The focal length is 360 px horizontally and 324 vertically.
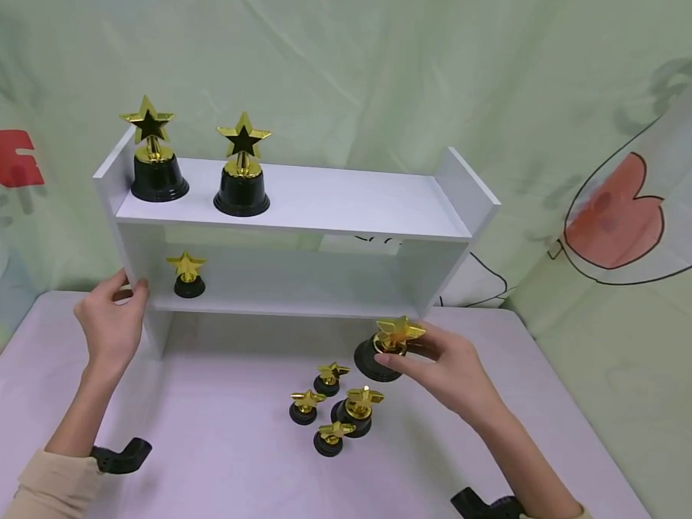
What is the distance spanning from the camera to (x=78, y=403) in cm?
34.1

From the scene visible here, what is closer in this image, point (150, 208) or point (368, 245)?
point (150, 208)

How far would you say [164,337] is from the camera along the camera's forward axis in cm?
61.9

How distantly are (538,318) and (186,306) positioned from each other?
2.337 ft

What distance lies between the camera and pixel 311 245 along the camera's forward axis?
0.661 metres

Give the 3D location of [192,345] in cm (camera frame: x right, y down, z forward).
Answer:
(-27.8, 17.4, 62.5)

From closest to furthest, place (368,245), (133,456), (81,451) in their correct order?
(81,451), (133,456), (368,245)

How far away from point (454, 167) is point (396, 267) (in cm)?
20.0

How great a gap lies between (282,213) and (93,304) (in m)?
0.245

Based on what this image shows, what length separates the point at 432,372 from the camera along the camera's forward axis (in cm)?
39.7

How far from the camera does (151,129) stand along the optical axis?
0.348 m

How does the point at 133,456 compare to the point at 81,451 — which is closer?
the point at 81,451

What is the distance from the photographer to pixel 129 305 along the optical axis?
39.6 centimetres

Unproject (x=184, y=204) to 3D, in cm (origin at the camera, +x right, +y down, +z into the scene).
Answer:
(-18.4, -7.0, 39.4)

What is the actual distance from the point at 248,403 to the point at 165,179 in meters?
0.405

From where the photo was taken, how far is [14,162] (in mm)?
476

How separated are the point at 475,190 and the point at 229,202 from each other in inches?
11.08

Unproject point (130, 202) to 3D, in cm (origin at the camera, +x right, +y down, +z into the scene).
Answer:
(-24.0, -7.1, 37.5)

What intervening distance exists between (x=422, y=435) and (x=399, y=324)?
29.2 centimetres

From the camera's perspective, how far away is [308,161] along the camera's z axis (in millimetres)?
523

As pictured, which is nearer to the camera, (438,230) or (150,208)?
(150,208)

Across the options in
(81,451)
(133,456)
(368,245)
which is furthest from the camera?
(368,245)

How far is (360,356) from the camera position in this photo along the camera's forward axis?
0.472 m
